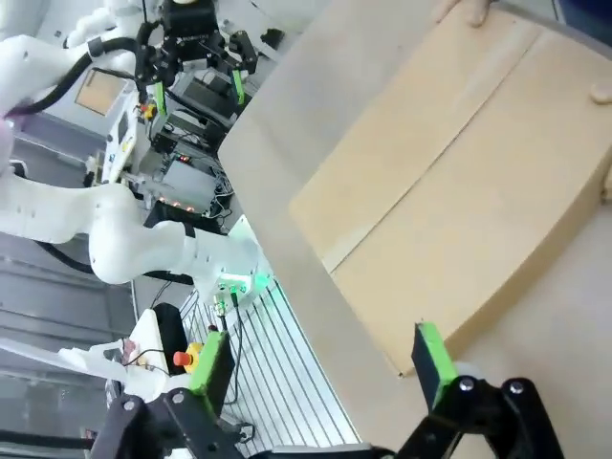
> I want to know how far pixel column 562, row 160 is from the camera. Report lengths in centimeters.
21.5
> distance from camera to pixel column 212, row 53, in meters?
0.383
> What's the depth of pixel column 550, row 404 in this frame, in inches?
9.9
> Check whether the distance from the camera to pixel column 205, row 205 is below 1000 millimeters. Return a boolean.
false
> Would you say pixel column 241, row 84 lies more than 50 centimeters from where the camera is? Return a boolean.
false
